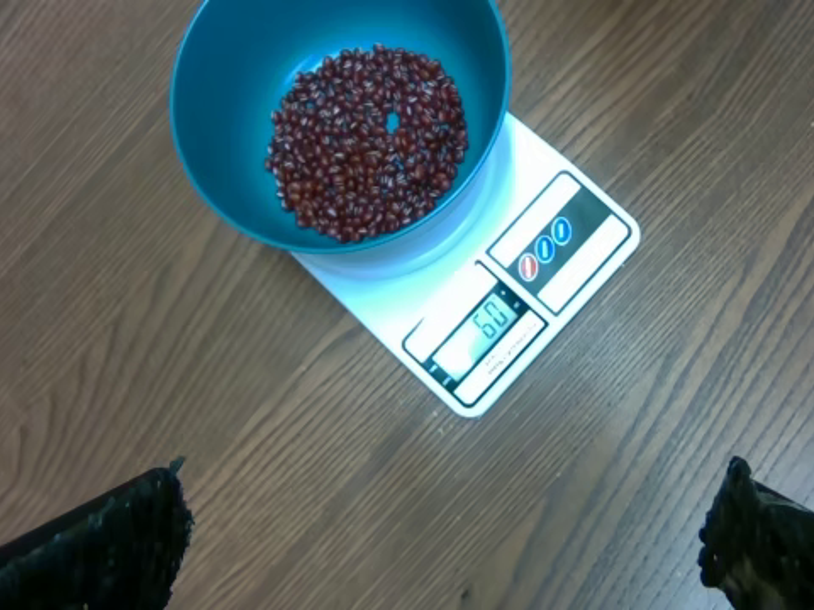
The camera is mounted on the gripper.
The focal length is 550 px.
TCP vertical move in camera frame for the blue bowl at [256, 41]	up
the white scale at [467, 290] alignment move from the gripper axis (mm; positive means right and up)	[6, -61]
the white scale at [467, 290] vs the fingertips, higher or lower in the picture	higher
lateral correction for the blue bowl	left
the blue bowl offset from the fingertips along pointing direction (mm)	266
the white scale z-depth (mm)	321
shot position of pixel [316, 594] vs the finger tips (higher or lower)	lower
